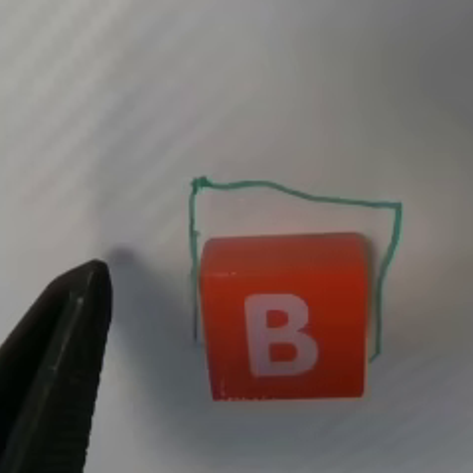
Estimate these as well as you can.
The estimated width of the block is 3.0 centimetres.
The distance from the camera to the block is 11.4 centimetres.
